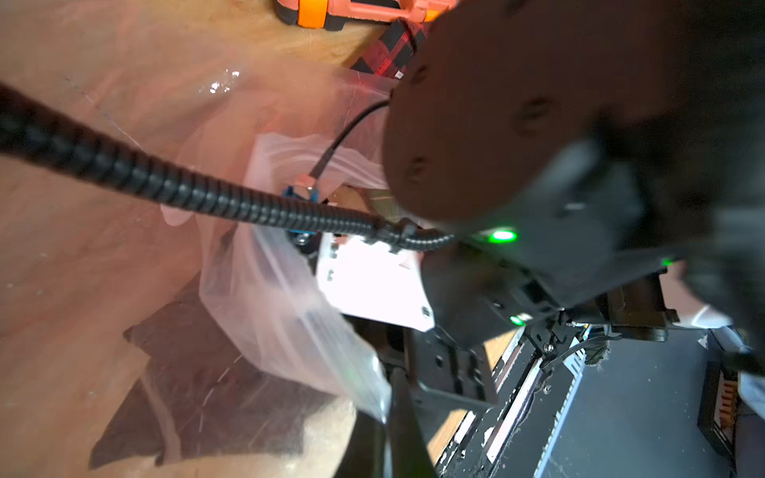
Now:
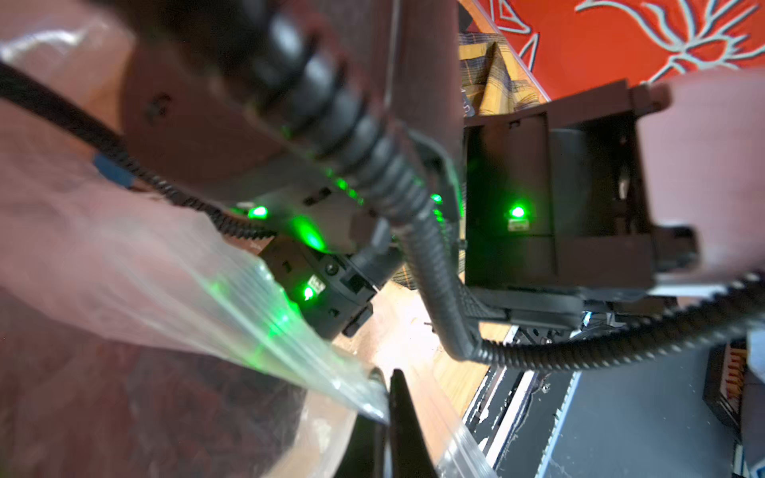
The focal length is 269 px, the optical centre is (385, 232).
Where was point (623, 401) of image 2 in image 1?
[619, 414]
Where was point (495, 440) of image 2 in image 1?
[500, 430]
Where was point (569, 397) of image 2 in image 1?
[568, 402]
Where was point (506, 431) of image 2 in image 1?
[510, 424]
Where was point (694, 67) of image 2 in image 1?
hidden
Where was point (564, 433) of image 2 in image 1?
[563, 435]
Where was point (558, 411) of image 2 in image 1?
[558, 414]
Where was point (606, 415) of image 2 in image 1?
[603, 425]
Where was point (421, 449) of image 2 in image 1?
on the gripper
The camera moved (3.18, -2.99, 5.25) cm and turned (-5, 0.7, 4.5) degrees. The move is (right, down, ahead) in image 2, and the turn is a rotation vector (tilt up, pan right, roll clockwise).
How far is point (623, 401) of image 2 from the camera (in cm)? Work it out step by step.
Match in image 1: (619, 414)
Lens distortion: small, but non-square pixels can throw off triangulation
Depth ~ 39.0 cm
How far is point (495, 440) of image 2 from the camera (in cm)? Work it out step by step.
Match in image 1: (500, 430)
Lens distortion: small, but non-square pixels can throw off triangulation
Depth ~ 30.4 cm
